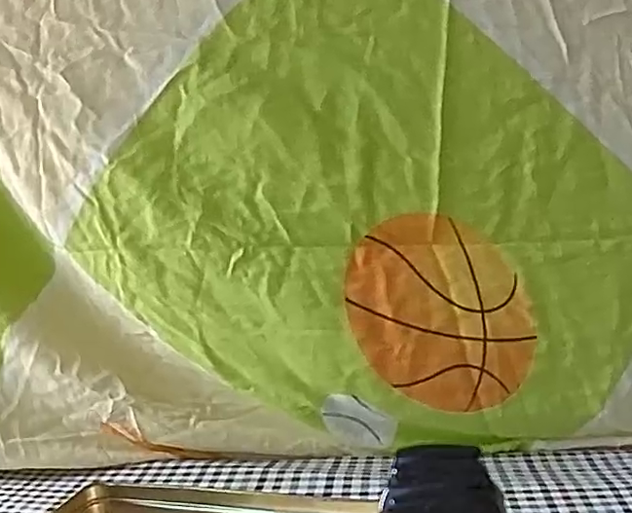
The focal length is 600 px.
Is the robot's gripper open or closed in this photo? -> Can't tell from this view
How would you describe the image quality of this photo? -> The picture is somewhat soft and grainy, with fine detail smeared, though the main shapes are clear.
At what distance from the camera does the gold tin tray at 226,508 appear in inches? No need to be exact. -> 13
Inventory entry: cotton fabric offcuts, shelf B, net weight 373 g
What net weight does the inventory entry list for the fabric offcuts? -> 373 g
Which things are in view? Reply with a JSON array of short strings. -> ["wrinkled green and off-white fabric with printed balls", "black-and-white checkered cloth", "gold-rimmed tray", "black object at the bottom edge"]
